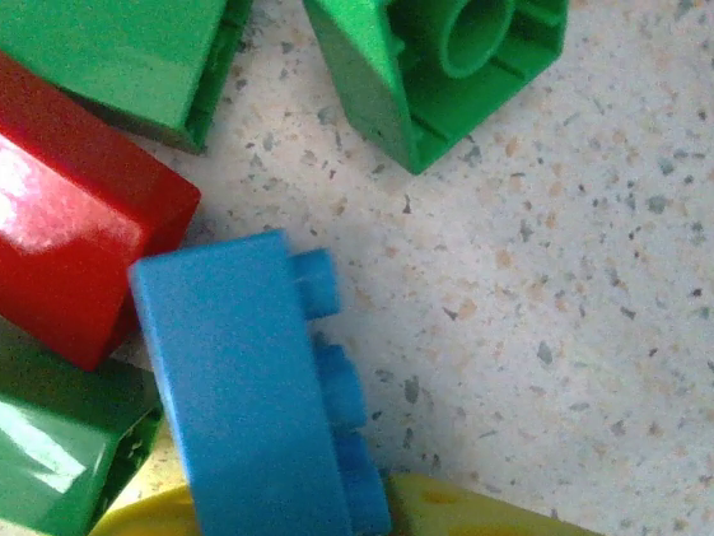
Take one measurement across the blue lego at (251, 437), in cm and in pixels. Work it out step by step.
Physical size ≈ 2.3 cm
Edges: (182, 454), (364, 412)
Size in pixels = √((364 - 182)² + (454 - 412)²) = 187 px
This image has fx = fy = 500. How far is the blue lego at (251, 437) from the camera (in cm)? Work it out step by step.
Depth = focal length × physical size / size in pixels = 500 × 2.3 / 187 = 6.1 cm
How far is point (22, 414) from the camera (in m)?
0.061
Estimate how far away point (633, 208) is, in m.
0.093
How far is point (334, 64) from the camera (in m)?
0.077
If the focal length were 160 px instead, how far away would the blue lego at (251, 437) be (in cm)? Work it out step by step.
Depth = focal length × physical size / size in pixels = 160 × 2.3 / 187 = 2.0 cm
